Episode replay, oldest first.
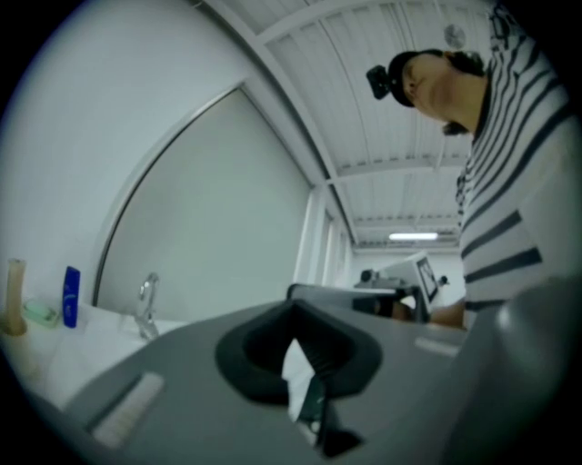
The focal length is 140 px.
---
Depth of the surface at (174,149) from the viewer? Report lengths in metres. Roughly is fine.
Roughly 0.5m
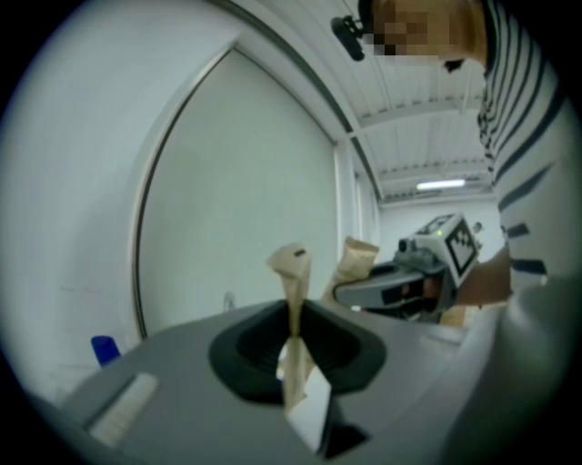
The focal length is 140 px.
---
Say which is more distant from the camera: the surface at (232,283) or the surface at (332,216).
The surface at (332,216)
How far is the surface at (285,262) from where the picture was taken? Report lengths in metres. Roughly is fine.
Roughly 0.1m
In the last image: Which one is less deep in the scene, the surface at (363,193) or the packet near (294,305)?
The packet near (294,305)
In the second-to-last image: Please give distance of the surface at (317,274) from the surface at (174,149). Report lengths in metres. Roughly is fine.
Roughly 2.2m
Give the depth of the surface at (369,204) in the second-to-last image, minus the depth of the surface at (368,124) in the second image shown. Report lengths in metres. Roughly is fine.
1.2m
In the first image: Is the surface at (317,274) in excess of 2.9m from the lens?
No
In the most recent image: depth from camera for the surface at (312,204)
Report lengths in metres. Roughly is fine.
Roughly 1.0m
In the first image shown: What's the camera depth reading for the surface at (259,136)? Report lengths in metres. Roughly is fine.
Roughly 1.1m
